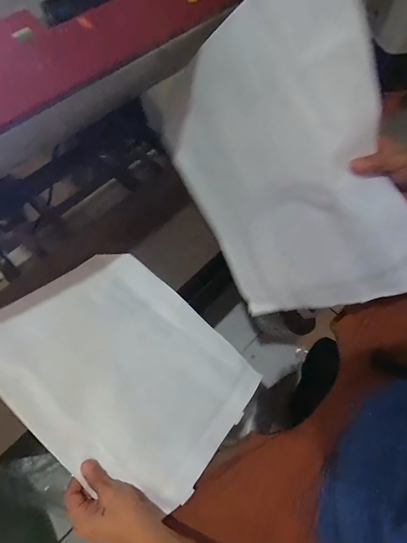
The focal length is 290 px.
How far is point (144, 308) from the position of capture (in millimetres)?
581

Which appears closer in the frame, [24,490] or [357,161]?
[357,161]

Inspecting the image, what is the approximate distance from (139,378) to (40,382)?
154 mm

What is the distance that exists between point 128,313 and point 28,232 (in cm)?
45.4

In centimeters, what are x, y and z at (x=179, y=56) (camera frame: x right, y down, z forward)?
(-4.6, -42.7, 60.3)

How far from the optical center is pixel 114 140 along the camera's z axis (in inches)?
33.72

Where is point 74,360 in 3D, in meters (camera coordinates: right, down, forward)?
(-0.220, 0.154, 0.515)

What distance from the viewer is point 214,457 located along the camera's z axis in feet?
1.613

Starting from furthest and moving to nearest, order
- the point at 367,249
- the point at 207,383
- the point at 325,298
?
1. the point at 207,383
2. the point at 325,298
3. the point at 367,249

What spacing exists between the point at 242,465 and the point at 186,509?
4.33 inches

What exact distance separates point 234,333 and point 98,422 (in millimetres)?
647

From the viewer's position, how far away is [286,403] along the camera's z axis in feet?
2.182

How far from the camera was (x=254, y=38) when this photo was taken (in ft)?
1.143

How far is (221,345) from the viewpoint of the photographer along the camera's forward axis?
57.5cm

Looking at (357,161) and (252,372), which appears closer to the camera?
(357,161)

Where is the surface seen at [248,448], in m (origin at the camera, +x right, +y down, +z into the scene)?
(0.080, 0.313, 0.506)

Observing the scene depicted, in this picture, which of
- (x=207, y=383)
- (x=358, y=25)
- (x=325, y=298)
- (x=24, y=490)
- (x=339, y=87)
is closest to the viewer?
(x=358, y=25)

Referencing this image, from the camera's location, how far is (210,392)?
1.764 ft

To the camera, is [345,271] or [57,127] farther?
[57,127]

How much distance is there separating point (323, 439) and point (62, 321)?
50.5 cm

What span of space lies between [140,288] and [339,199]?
0.397m

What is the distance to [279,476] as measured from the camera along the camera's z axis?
0.482m

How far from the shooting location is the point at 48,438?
0.437m
